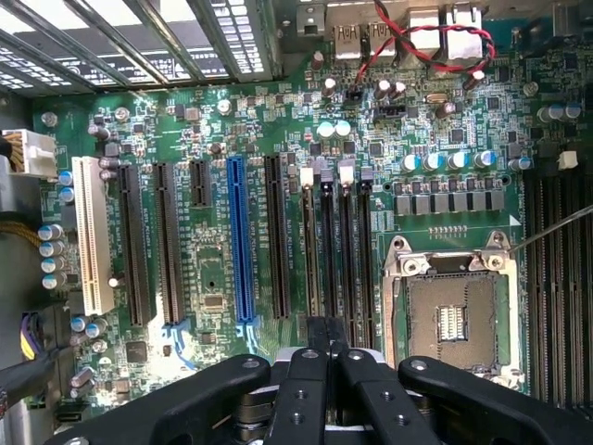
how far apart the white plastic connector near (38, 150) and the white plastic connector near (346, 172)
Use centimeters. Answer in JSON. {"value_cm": 16.2}
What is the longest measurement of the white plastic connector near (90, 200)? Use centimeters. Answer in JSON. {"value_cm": 8.5}
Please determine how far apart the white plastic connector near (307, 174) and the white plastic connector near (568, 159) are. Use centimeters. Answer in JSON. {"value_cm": 13.4}
